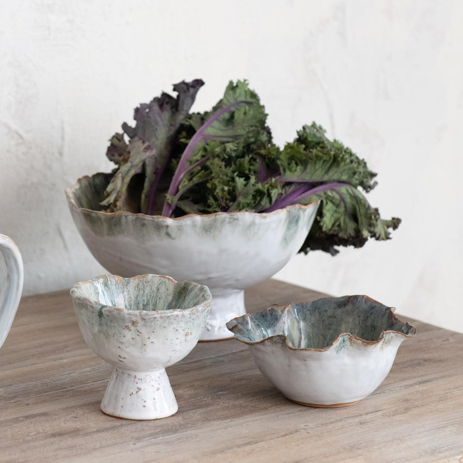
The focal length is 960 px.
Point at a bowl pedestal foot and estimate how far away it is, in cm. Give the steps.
Pixel: (139, 395)
Opposite edges: (104, 393), (174, 396)
Apparent size = sqrt((174 - 104)**2 + (396 - 393)**2) = 70 px
Physical size ~ 6.0 cm
Distance from the camera = focal length * physical size / apparent size = 960 * 6.0 / 70 = 82.3 cm
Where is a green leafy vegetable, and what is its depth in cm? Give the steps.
Pixel: (240, 167)
Opposite edges: (110, 139), (400, 220)
Apparent size = sqrt((400 - 110)**2 + (220 - 139)**2) = 301 px
Physical size ~ 32.9 cm
Distance from the camera = focal length * physical size / apparent size = 960 * 32.9 / 301 = 104.9 cm
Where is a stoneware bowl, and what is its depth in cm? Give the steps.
Pixel: (192, 246)
Opposite edges: (77, 227), (286, 260)
Apparent size = sqrt((286 - 77)**2 + (260 - 227)**2) = 212 px
Physical size ~ 21.3 cm
Distance from the camera = focal length * physical size / apparent size = 960 * 21.3 / 212 = 96.5 cm
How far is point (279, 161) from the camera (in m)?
1.022
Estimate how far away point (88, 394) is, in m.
0.880
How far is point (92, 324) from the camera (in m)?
0.805
